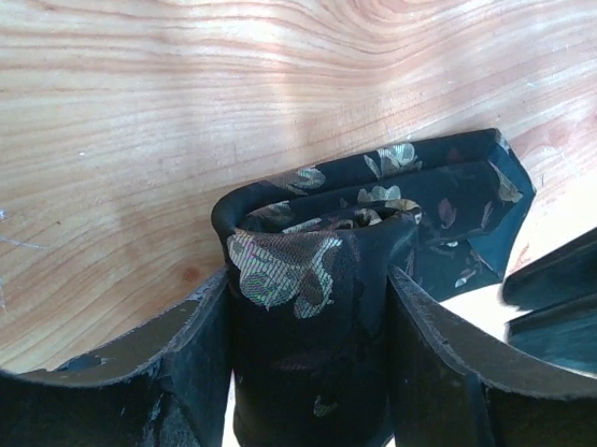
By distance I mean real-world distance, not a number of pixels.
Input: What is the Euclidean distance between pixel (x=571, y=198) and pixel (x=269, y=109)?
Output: It's about 220 mm.
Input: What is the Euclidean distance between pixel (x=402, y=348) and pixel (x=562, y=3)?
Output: It's about 239 mm.
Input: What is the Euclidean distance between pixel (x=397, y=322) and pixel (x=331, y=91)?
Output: It's about 97 mm.
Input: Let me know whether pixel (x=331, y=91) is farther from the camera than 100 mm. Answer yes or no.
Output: Yes
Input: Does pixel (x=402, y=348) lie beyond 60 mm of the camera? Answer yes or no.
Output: Yes
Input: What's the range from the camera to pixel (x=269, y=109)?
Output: Estimated at 161 mm.
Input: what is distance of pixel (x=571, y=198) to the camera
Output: Approximately 284 mm.
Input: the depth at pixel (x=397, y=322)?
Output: It's about 111 mm away.
